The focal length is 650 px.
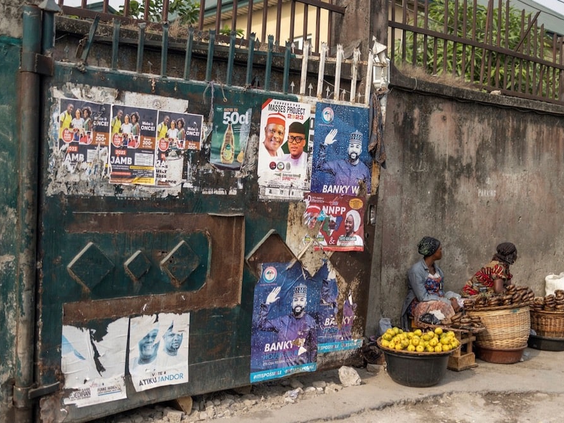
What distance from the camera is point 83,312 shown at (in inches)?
165

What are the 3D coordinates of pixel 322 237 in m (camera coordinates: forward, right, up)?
(5.40, 0.33, -0.22)

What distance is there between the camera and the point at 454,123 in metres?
7.39

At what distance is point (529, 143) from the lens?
842 centimetres

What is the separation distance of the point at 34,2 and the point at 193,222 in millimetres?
1735

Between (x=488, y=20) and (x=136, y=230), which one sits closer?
(x=136, y=230)

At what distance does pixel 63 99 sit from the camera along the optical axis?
4014 millimetres

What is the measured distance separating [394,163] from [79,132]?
3565mm

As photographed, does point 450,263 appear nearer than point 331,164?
No

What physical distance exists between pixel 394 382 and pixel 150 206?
279cm

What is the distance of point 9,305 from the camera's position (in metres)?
3.95

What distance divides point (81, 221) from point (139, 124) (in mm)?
739

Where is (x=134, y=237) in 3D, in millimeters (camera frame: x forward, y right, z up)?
(4372, -983, -176)

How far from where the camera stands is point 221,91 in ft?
15.4

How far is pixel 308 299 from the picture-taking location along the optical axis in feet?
17.5

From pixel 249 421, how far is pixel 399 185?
3.08 metres

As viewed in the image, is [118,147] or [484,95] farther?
[484,95]

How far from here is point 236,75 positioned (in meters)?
5.10

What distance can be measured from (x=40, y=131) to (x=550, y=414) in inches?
177

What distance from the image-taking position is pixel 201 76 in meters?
4.92

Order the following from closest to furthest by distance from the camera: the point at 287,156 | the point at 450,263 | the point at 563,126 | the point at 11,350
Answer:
the point at 11,350, the point at 287,156, the point at 450,263, the point at 563,126

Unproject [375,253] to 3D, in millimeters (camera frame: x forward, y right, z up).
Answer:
(6511, 928, -421)

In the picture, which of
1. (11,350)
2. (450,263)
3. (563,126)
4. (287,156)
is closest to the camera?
(11,350)
